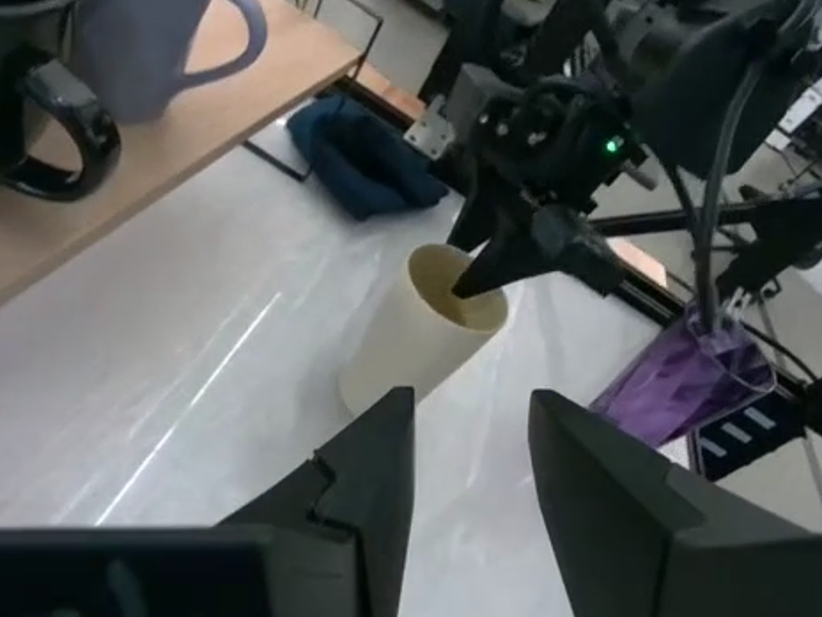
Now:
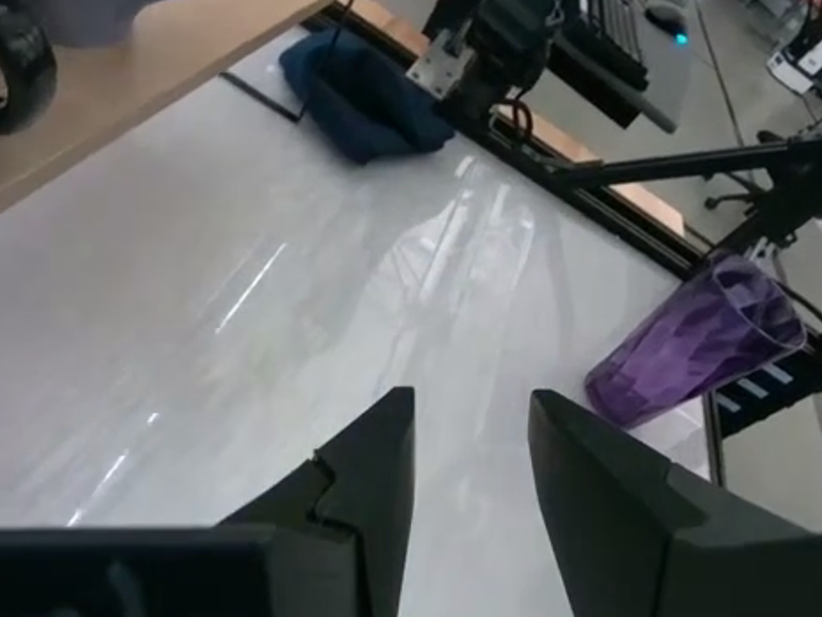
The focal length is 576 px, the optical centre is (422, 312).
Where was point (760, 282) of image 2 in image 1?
[736, 330]
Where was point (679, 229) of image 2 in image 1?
[661, 280]
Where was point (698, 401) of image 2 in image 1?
[682, 444]
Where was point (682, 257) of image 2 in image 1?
[664, 307]
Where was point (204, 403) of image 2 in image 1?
[216, 441]
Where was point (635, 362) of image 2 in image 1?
[619, 405]
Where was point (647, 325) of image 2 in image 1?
[630, 370]
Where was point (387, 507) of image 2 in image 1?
on the gripper
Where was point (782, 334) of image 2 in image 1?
[756, 378]
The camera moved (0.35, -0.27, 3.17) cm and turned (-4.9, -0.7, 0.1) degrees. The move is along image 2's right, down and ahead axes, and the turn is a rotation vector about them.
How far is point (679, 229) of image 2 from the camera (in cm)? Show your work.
Same point in image 1: (661, 280)
Lens distortion: small
Corrected for the turn = (661, 280) rotated by (4.9, 0.7, -0.1) degrees = (671, 230)
Parallax in x = 671 − 679 = -8 px, too small to triangulate
Depth by eye ≈ 79.1 cm
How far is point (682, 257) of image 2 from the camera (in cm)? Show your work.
Same point in image 1: (664, 307)
Lens distortion: small
Corrected for the turn = (664, 307) rotated by (4.9, 0.7, -0.1) degrees = (673, 257)
Parallax in x = 673 − 682 = -9 px, too small to triangulate
Depth by eye ≈ 73.6 cm
